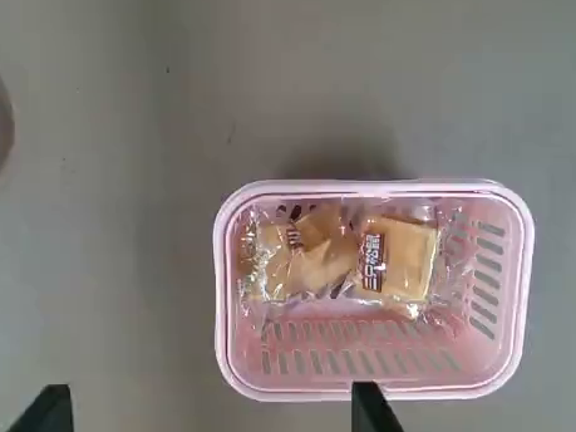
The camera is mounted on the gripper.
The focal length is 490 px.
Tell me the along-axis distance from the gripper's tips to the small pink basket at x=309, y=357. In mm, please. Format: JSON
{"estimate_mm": 328}
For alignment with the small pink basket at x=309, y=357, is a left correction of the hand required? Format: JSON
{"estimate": false}
